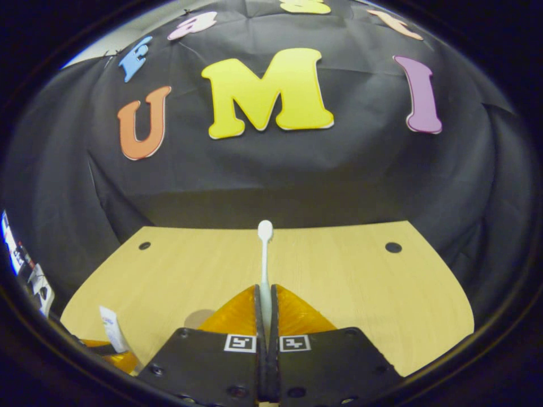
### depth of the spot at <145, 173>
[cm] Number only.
54.3

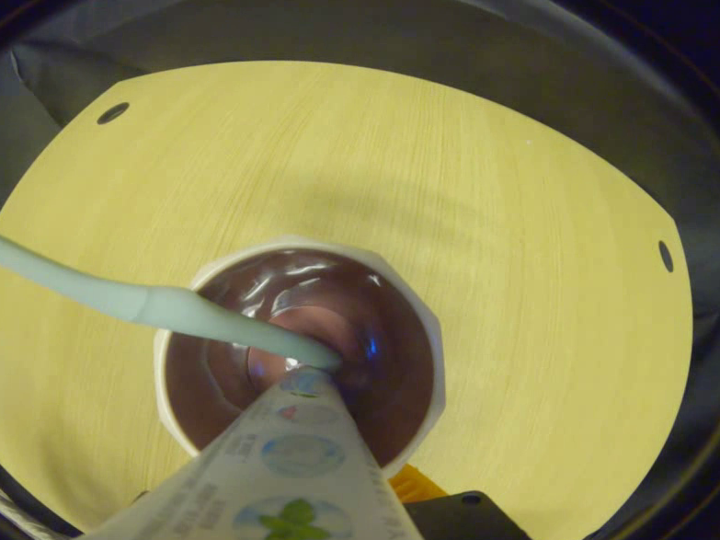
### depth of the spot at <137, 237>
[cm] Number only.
19.2

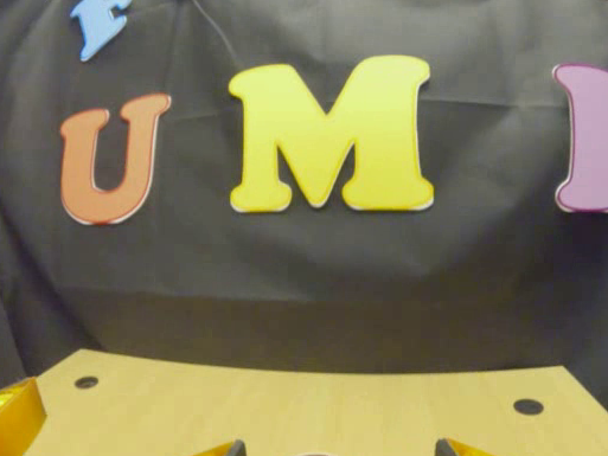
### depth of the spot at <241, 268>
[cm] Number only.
67.4

